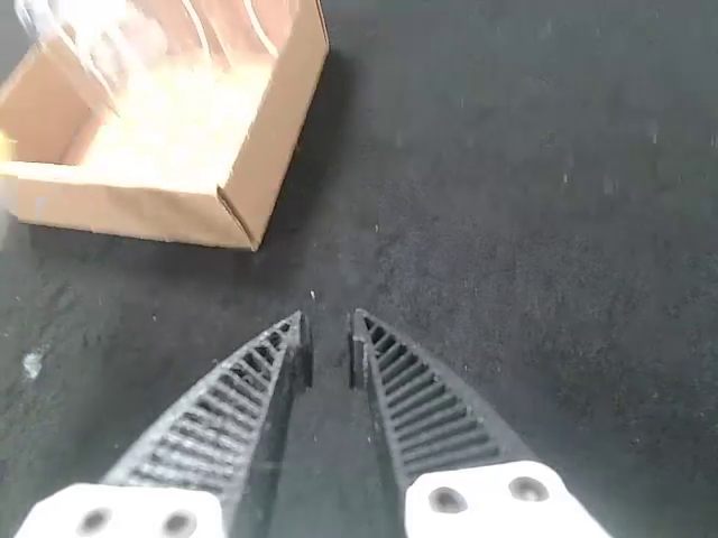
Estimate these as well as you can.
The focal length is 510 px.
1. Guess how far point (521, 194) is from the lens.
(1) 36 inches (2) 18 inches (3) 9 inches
(3)
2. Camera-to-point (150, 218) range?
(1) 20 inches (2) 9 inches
(2)
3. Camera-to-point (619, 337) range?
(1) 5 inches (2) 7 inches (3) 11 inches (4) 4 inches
(2)
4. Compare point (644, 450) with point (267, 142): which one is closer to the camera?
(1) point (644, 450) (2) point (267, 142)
(1)
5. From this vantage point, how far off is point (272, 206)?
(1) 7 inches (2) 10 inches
(2)
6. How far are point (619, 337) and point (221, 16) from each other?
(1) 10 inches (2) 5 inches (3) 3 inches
(1)
